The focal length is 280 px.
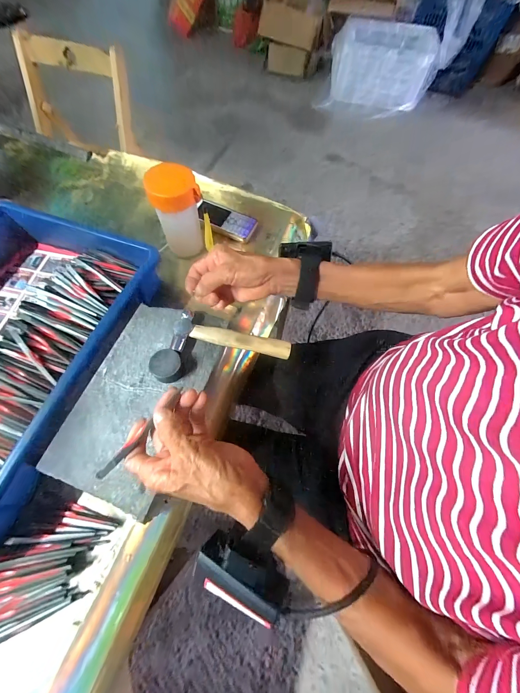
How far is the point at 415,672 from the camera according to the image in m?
0.18

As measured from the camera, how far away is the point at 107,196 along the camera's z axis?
0.55 metres

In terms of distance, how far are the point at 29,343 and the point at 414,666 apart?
18.84 inches

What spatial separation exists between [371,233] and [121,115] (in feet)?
3.33

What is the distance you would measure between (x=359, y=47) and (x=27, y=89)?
167.7 cm

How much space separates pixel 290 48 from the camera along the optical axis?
1691 mm

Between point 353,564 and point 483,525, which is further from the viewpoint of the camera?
point 353,564

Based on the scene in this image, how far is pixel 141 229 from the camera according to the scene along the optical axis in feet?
1.72

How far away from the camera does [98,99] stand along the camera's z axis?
0.89 m

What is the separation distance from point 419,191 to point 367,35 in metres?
1.05

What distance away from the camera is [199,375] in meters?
0.35

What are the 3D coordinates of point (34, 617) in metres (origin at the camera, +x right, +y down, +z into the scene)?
(-0.228, 0.273, 0.284)

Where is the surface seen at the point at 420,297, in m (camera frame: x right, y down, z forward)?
(0.190, -0.058, 0.334)

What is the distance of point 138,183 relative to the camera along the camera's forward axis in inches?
22.42

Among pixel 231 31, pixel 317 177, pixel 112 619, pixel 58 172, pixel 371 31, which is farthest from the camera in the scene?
pixel 231 31

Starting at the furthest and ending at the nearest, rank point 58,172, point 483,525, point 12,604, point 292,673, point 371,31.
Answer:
1. point 371,31
2. point 292,673
3. point 58,172
4. point 12,604
5. point 483,525

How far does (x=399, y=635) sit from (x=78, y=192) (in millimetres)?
748

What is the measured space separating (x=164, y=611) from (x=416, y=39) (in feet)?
8.99

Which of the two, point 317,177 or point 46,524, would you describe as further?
point 317,177

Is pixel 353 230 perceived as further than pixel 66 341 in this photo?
Yes

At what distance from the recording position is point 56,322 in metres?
0.38

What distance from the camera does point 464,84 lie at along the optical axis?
1636mm

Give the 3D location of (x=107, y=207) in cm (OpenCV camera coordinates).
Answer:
(-28.8, -26.3, 53.0)
